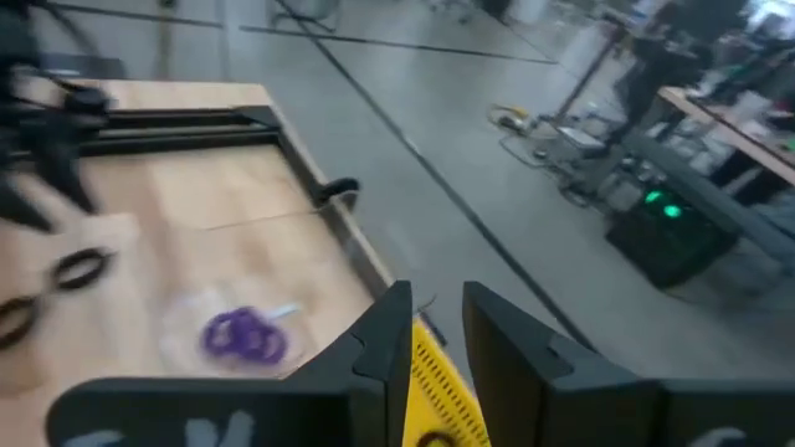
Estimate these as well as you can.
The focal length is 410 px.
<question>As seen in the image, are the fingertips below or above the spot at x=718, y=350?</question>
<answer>The fingertips appear above the spot at x=718, y=350 in the image.</answer>
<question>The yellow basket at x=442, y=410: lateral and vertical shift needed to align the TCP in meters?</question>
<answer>0.03 m right and 0.28 m down, then it's aligned.</answer>
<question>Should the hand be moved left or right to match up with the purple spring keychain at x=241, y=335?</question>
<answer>It's left for the purple spring keychain at x=241, y=335.</answer>
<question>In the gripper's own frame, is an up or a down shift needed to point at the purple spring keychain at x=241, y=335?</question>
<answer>To aim directly at the purple spring keychain at x=241, y=335, the end effector must shift, in its own frame, down.</answer>
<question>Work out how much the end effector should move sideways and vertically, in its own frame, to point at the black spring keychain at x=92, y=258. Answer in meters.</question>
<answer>To center the black spring keychain at x=92, y=258 on the tool axis, the gripper moves 0.33 m left and 0.12 m down.</answer>
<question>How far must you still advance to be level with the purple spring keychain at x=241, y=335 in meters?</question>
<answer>About 0.24 m along the axis.</answer>
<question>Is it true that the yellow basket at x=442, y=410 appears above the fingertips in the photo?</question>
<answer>No.</answer>
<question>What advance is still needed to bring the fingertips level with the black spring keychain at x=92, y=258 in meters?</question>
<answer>Approximately 0.28 m.</answer>
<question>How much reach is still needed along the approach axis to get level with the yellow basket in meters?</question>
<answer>Roughly 0.23 m.</answer>
